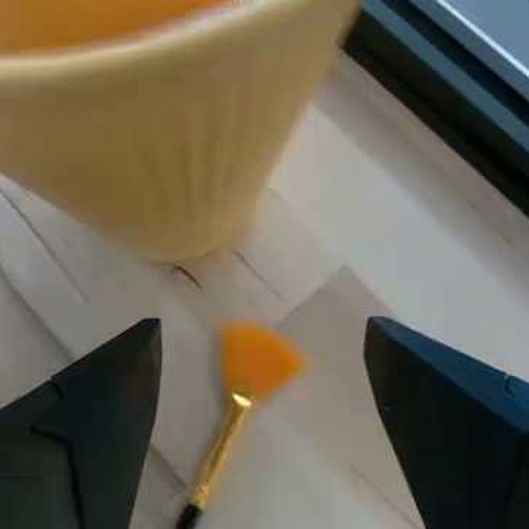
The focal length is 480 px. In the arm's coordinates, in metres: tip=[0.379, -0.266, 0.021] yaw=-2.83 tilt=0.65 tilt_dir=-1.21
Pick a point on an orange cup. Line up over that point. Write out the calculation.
Orange cup: at (85, 118)
Where the gripper would land: (270, 352)
Gap right in the image ~ -0.024 m
Gap up in the image ~ 0.015 m
Image right, in the arm's axes = (cos(yaw), sin(yaw)) = (cos(-2.83), sin(-2.83)) = (-0.952, -0.307)
Image up, in the arm's axes = (-sin(yaw), cos(yaw)) = (0.307, -0.952)
Move = gap right * image right + gap up * image up = -0.024 * (-0.952, -0.307) + 0.015 * (0.307, -0.952) = (0.027, -0.007) m
New position = tip + move = (0.379, -0.266) + (0.027, -0.007) = (0.406, -0.273) m
Distance to move = sqrt(0.027**2 + (-0.007)**2) = 0.028 m
Lined up to begin with (within 0.02 m)? 0.028 >= 0.02, so no
